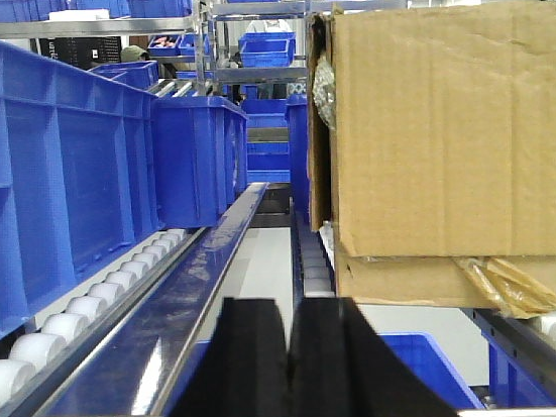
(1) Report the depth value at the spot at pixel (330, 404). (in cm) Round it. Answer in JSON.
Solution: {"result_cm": 8}
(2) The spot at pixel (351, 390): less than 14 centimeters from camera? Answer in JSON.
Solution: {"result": true}
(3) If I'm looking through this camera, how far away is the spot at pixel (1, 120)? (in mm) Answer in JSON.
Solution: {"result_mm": 290}
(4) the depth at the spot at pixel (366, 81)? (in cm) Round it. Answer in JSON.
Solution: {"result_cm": 31}
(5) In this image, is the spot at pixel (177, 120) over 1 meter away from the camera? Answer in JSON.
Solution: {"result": false}
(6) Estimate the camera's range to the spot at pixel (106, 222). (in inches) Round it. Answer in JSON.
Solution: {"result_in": 18}
